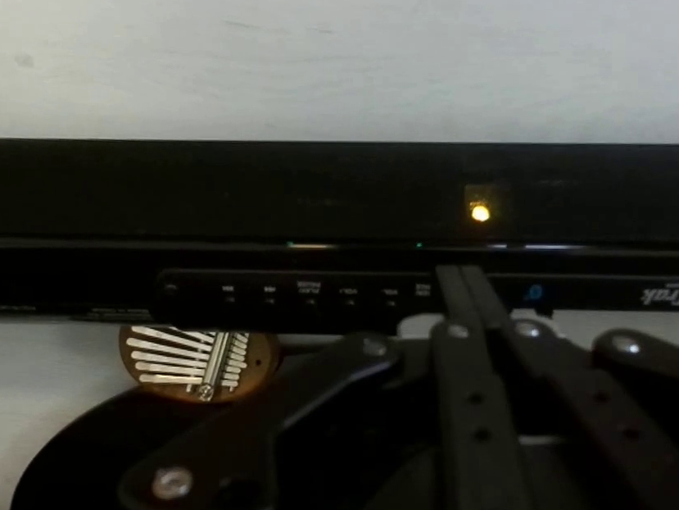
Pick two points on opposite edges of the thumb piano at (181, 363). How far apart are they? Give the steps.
Physical size ≈ 6.6 cm
Endpoints: (122, 360), (272, 370)
Size in pixels = √((272 − 122)² + (370 − 360)²) = 150 px
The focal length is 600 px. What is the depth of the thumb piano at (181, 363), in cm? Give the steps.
Depth = focal length × physical size ÷ size in pixels = 600 × 6.6 ÷ 150 = 26.4 cm
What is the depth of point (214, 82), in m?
0.268
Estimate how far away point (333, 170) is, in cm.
21.6
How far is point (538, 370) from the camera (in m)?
0.109
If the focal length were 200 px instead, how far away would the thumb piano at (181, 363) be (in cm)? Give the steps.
Depth = focal length × physical size ÷ size in pixels = 200 × 6.6 ÷ 150 = 8.8 cm
